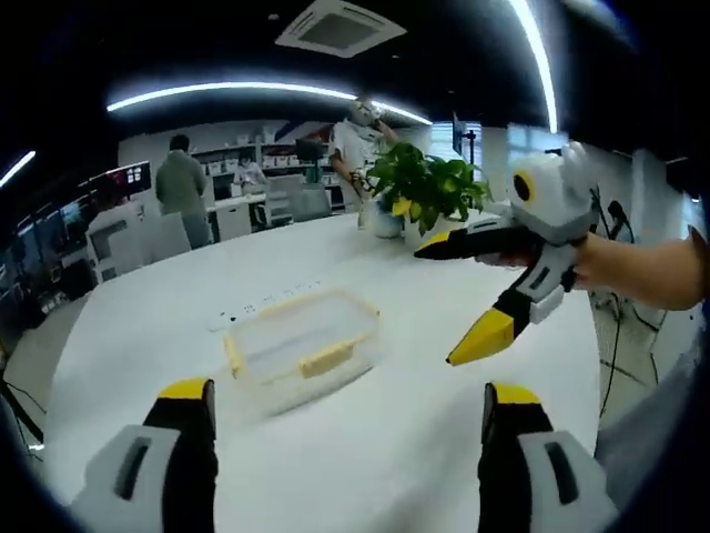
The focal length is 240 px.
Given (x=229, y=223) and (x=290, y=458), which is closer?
(x=290, y=458)

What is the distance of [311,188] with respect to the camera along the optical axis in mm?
2683

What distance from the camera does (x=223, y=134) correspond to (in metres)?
4.222

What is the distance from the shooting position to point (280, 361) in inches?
11.88

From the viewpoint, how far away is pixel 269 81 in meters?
2.804

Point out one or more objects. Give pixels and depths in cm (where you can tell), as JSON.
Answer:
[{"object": "yellow latch", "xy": [327, 358], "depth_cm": 22.7}, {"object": "clear plastic container", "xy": [302, 344]}, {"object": "white table", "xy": [388, 455], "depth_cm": 17.8}, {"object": "potted plant", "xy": [427, 189], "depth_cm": 57.9}, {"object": "power strip", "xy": [251, 308], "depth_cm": 42.5}]

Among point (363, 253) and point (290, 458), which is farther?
point (363, 253)

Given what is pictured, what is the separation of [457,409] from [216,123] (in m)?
6.246

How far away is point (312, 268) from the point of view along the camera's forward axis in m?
0.599

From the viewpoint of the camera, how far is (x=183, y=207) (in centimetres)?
177.4

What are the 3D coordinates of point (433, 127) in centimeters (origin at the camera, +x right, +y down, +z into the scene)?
(213.5, -384.7, 492.2)

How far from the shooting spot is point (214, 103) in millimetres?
3301

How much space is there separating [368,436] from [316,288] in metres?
0.343

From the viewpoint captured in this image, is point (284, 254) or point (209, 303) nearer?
point (209, 303)

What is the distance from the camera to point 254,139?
4.779 m

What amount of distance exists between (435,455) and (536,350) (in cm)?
25.4

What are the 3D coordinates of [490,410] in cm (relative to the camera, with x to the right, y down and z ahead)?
(5.9, 5.7, 7.4)

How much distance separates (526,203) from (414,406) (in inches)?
9.38
